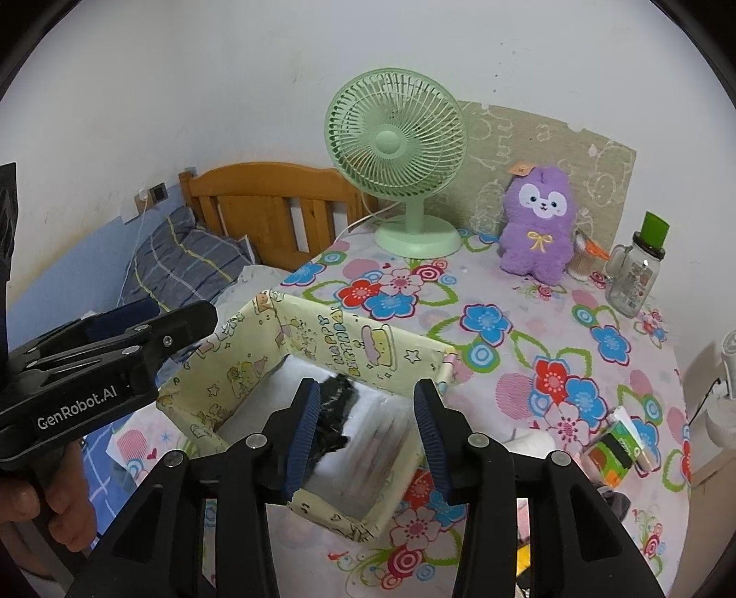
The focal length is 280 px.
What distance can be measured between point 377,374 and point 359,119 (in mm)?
339

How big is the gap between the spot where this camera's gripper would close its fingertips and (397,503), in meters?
0.076

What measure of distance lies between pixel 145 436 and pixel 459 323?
1.430ft

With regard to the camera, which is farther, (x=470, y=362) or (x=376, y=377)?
(x=470, y=362)

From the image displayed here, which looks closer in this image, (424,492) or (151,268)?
(424,492)

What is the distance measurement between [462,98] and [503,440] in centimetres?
57.8

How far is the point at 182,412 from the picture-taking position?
6.69 inches

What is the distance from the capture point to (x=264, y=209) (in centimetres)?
84.3

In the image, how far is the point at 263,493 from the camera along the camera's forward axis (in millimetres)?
64

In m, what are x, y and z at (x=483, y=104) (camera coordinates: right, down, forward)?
(0.227, -0.407, 0.400)

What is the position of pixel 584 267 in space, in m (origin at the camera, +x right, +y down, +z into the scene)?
(0.415, -0.090, 0.415)

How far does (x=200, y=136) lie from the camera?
0.810m

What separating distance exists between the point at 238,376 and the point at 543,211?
0.505 meters

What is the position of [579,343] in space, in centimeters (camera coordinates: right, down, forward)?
(30.5, 4.1, 31.9)

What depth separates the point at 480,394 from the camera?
0.921 ft

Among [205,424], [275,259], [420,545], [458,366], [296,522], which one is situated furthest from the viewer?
[275,259]

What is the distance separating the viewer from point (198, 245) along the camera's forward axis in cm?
88.1

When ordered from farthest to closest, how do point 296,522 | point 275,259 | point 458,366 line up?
point 275,259, point 458,366, point 296,522

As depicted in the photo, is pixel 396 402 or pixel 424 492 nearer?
pixel 424 492

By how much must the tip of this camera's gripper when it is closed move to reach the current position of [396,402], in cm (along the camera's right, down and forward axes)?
(2.9, 4.7, 13.2)

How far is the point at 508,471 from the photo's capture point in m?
0.061

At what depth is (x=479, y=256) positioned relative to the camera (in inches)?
19.60

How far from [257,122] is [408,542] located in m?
0.980

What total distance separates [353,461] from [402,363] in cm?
9.6

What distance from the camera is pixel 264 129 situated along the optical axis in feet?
2.212

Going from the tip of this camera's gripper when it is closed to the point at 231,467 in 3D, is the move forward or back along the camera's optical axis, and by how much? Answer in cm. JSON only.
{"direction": "back", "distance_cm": 6.6}

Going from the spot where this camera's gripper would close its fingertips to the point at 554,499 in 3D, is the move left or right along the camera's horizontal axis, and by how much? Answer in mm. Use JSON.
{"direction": "right", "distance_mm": 48}
